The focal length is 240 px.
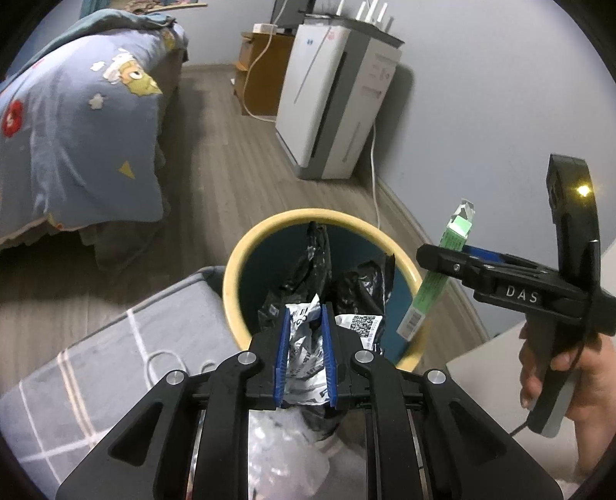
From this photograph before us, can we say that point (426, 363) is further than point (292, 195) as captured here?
No

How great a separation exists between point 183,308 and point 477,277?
27.5 centimetres

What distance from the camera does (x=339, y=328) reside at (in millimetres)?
101

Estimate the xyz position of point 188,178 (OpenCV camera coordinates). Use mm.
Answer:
(-407, -258, 707)

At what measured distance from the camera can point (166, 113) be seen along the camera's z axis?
0.996 m

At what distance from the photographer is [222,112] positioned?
1.102 metres

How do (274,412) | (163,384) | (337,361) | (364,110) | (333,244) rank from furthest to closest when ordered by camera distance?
(364,110), (333,244), (274,412), (337,361), (163,384)

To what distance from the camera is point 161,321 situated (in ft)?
0.726

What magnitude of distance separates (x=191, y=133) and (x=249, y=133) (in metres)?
0.277

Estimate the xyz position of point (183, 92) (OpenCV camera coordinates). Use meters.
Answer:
(-0.914, -1.184, 1.264)

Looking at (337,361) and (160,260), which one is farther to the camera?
(160,260)

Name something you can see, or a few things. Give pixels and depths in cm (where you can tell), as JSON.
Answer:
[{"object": "blue cartoon quilt", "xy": [77, 127]}, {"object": "white air purifier", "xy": [331, 104], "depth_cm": 61.9}, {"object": "wooden cabinet", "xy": [262, 69], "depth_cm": 92.6}, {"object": "crumpled black-and-silver plastic wrapper", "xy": [304, 346]}, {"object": "grey checked cushion", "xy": [116, 365]}]

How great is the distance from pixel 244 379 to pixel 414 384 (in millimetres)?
60

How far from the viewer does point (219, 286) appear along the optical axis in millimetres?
296

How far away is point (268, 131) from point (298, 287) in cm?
108.3

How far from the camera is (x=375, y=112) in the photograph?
68.8 centimetres

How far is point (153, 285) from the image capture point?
0.465 meters

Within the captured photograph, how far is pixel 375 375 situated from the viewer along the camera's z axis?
0.069 meters
